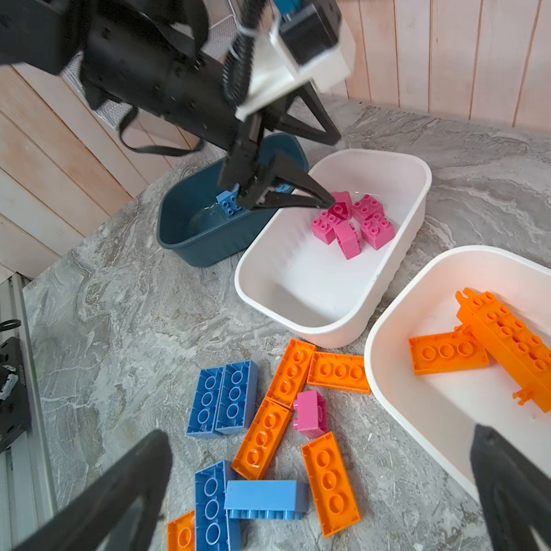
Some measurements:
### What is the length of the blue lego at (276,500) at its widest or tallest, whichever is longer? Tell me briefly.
It measures roughly 0.069 m.

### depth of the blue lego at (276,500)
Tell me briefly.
It's about 0.245 m away.

